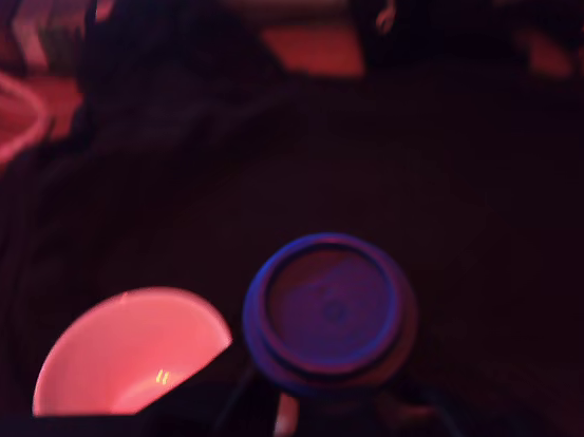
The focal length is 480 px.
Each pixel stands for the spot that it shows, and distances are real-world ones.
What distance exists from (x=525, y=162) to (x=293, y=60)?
26.0 centimetres

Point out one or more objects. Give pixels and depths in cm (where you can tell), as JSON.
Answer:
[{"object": "pale round open-mouthed cup", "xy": [130, 355], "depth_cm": 25.2}, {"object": "dark-blue round-rimmed capsule", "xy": [326, 312]}]

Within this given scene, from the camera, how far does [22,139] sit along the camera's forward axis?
41.1 centimetres

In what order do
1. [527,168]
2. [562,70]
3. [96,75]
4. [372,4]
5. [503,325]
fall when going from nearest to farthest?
[503,325] < [527,168] < [96,75] < [562,70] < [372,4]

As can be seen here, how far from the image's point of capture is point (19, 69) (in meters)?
0.470

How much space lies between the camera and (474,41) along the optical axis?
534 mm

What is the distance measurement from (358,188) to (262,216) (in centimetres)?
8.3

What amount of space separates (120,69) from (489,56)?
38.2 centimetres

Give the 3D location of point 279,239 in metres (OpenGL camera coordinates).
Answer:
(-0.009, -0.015, -0.354)

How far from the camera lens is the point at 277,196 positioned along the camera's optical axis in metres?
0.380

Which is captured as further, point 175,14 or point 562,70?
point 562,70

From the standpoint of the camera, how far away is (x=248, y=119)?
0.412 metres

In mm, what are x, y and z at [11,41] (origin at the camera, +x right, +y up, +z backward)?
(-261, 165, -454)

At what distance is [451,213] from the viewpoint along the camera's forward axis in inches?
14.64

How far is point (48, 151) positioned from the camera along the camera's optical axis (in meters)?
0.337

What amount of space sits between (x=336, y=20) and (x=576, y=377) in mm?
459

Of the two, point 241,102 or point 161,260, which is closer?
point 161,260

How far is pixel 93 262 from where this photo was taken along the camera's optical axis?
323 mm
